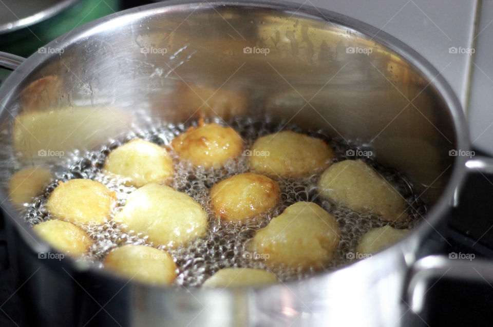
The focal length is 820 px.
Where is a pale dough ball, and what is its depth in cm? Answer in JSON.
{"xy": [163, 215], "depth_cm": 46.5}
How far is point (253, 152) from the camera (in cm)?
52.0
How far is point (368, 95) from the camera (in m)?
0.503
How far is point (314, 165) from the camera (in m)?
0.512
